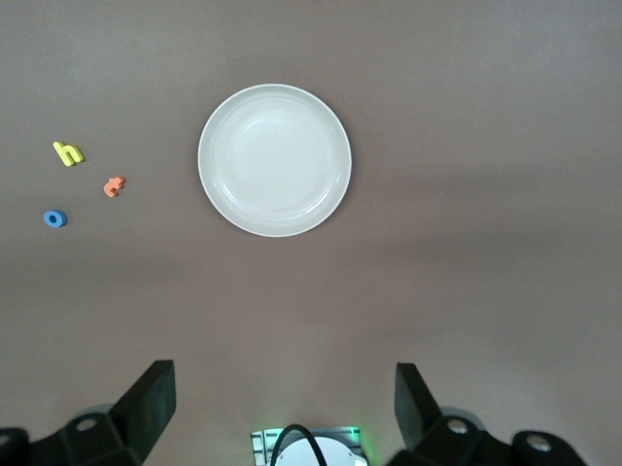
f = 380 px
Query: Can you tell me whether pixel [487, 23] or pixel [310, 338] is closer to the camera?
1: pixel [487, 23]
2: pixel [310, 338]
Result: 1
Query: How far is pixel [194, 278] from me, looking through this camera?
1: 168 centimetres
2: 57 centimetres
3: 33 centimetres
4: 98 centimetres
Result: 2
Query: Can you tell how far pixel [422, 306] is from the camera?
1: 128 centimetres
2: 59 centimetres
Result: 2
Query: I want to know how far pixel [155, 251] is from the camera.
1: 85 centimetres
2: 55 centimetres
Result: 2
Query: Pixel [512, 375] is how far from the camera?
1: 64 centimetres
2: 39 centimetres
Result: 1
Query: Report the point-to-point distance between pixel [155, 251] and pixel [422, 306].
1: 137 centimetres
2: 75 centimetres
3: 41 centimetres
Result: 3
Query: Quick one: depth of pixel [365, 108]?
1: 77 centimetres
2: 49 centimetres
Result: 2
